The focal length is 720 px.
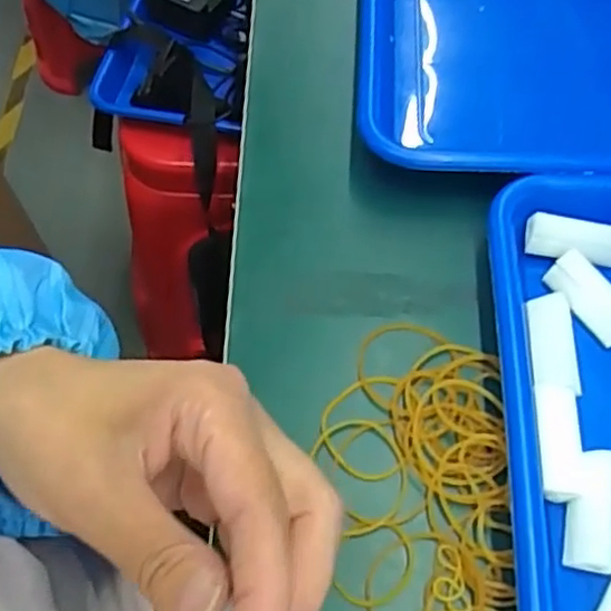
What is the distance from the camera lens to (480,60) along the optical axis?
0.42m

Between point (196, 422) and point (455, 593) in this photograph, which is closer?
point (196, 422)

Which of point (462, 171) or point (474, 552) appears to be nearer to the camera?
point (474, 552)

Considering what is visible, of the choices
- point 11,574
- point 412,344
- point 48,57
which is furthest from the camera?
point 48,57

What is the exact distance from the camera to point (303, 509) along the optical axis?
0.21m

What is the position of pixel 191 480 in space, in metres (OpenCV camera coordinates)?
(-0.038, 0.058, 0.243)

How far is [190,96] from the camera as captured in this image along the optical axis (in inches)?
28.33

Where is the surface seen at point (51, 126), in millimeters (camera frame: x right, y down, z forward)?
(-494, -349, 1433)

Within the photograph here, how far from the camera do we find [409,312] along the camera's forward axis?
34.2 cm

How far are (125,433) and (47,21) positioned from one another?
1242 mm

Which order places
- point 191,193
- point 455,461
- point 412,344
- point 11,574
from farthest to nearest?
point 191,193 → point 412,344 → point 455,461 → point 11,574

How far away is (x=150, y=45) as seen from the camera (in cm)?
75.6

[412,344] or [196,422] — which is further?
[412,344]

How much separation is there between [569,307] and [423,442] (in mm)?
91

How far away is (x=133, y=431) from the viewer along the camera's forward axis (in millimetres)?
216

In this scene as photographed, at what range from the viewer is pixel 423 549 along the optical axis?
0.29 metres

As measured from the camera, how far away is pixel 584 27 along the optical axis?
0.44 m

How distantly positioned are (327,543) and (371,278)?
0.555ft

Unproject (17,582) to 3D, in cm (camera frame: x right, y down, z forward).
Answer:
(-10.7, 10.3, 27.5)

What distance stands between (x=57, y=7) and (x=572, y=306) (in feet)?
3.61

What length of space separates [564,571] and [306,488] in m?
0.13

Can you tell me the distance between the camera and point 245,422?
0.21 metres

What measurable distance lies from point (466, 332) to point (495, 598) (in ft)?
0.38
